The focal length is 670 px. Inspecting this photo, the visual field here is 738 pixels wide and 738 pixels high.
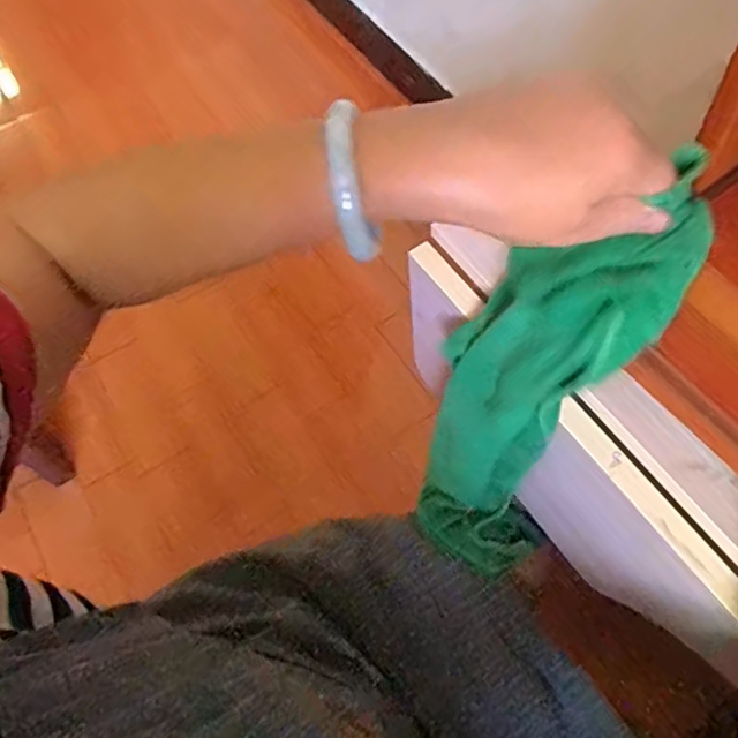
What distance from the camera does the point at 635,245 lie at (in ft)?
1.139

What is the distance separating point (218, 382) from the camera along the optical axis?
1.298 meters

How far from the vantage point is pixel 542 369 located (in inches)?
15.89

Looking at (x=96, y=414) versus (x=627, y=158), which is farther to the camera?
(x=96, y=414)

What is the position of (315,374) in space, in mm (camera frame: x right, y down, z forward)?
(-107, 10, 1340)

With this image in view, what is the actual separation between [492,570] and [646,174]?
1.439 feet

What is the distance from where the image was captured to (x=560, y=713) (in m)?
0.578

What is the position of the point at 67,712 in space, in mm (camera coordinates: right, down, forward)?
(-109, 124, 245)

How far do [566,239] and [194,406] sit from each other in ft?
3.489

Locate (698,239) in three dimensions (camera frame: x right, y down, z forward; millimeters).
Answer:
(167, -66, 335)

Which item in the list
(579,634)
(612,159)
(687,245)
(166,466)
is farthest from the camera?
(166,466)

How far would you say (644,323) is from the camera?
0.355m

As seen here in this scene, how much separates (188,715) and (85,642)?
0.174 feet

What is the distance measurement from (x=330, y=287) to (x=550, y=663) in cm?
91.7

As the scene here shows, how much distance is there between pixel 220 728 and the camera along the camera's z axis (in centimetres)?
28.7

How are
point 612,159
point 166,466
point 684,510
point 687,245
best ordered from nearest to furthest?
point 612,159
point 687,245
point 684,510
point 166,466

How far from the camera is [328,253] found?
4.463ft

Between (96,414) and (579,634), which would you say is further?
(96,414)

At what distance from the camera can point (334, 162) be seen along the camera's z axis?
0.965 ft

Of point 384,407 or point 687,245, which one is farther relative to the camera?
point 384,407

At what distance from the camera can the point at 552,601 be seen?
2.055ft

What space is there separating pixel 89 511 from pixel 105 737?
1039 millimetres

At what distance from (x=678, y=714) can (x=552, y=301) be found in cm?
38.4
